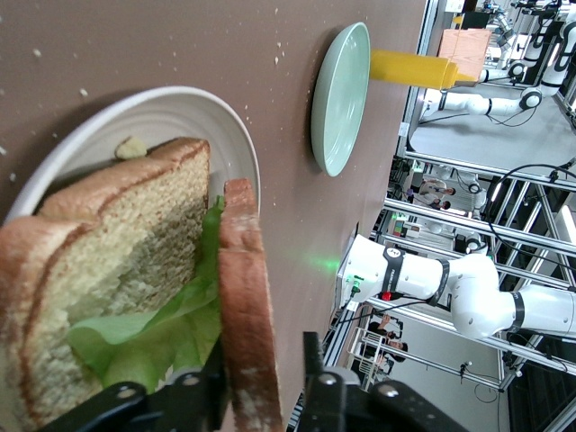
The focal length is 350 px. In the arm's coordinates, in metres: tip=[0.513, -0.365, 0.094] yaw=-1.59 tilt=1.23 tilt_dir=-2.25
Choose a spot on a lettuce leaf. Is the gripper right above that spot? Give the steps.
Lettuce leaf: pixel (135, 346)
Going straight down, the gripper lands at: (153, 303)
Error right in the image ≈ -0.024 m
Error up in the image ≈ 0.001 m
Image right, in the arm's axes = (cos(yaw), sin(yaw)) = (cos(-1.59), sin(-1.59)) = (-0.019, -1.000)
Image up, in the arm's axes = (-sin(yaw), cos(yaw)) = (1.000, -0.019)
Move = error right × image right + error up × image up = -0.024 × (-0.019, -1.000) + 0.001 × (1.000, -0.019) = (0.001, 0.024) m
Target = tip + move = (0.513, -0.365) + (0.001, 0.024) = (0.514, -0.341) m
Length of the move = √(0.001² + 0.024²) = 0.024 m
Lined up (within 0.02 m)? 0.024 ≥ 0.02, so no
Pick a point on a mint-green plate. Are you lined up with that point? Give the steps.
Mint-green plate: pixel (338, 101)
Going straight down, the gripper lands at: (153, 303)
Error right in the image ≈ 0.398 m
Error up in the image ≈ -0.038 m, ignoring height (the point only appears above the landing spot because of the viewpoint)
Image right, in the arm's axes = (cos(yaw), sin(yaw)) = (cos(-1.59), sin(-1.59)) = (-0.019, -1.000)
Image up, in the arm's axes = (-sin(yaw), cos(yaw)) = (1.000, -0.019)
Move = error right × image right + error up × image up = 0.398 × (-0.019, -1.000) + (-0.038) × (1.000, -0.019) = (-0.046, -0.397) m
Target = tip + move = (0.513, -0.365) + (-0.046, -0.397) = (0.467, -0.762) m
Length of the move = √((-0.046)² + (-0.397)²) = 0.400 m
Lined up (within 0.02 m)? 0.400 ≥ 0.02, so no
